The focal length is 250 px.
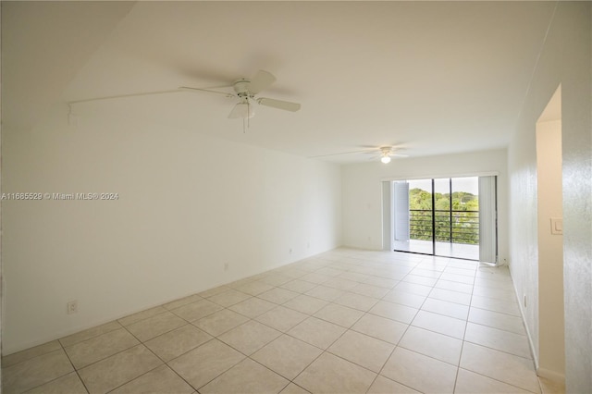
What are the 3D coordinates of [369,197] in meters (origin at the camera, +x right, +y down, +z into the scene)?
(1.99, 0.01, 6.66)

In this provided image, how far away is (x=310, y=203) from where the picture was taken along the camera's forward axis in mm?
6004

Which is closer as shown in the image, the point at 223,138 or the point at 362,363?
the point at 362,363

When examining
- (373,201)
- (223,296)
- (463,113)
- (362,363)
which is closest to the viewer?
(362,363)

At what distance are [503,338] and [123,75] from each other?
419 cm

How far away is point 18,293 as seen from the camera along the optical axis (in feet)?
7.60

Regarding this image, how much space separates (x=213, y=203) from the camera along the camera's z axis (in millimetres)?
3928

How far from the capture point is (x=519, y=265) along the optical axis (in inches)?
121

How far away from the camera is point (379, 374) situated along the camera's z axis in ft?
6.43

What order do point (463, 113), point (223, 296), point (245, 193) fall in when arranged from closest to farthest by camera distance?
point (463, 113)
point (223, 296)
point (245, 193)

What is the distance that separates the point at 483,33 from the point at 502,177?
15.4 feet

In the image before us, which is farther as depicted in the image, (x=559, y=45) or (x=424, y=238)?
(x=424, y=238)

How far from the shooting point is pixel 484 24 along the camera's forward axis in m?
1.41

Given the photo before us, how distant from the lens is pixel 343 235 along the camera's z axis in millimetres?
7184

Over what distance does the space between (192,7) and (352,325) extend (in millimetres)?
3045

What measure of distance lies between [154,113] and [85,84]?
0.74 meters

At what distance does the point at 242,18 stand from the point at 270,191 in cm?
371

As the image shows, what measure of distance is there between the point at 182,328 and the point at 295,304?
4.48ft

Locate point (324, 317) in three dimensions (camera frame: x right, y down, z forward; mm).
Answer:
(334, 1431, 2918)

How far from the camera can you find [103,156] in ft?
9.32

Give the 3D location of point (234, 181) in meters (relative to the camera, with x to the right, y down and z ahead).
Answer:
(-1.06, -0.26, 4.25)

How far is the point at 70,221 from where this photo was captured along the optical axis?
2619 millimetres

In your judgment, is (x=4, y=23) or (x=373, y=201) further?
(x=373, y=201)
